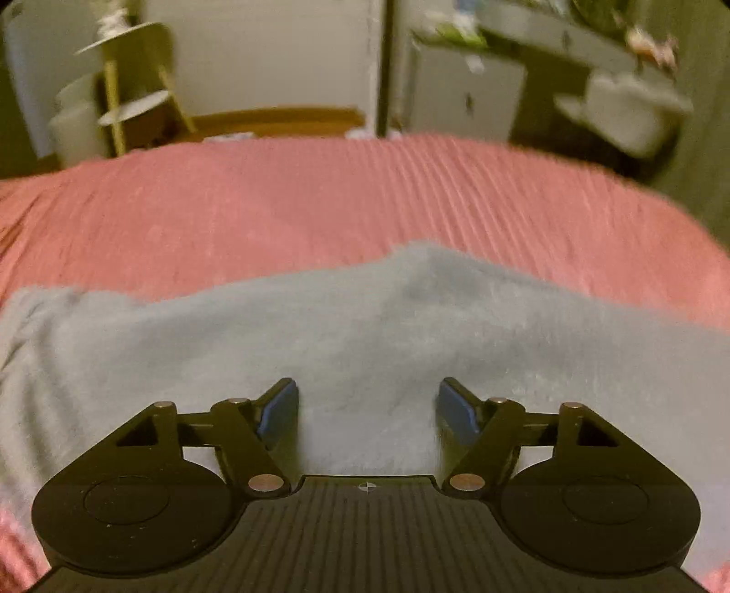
| point [187, 107] rearward offset from point [644, 356] (cm) | 118.3 |
| viewer distance to point [572, 468] (cm) | 5.7 |
| point [566, 204]/point [338, 109] closer to camera | point [566, 204] |
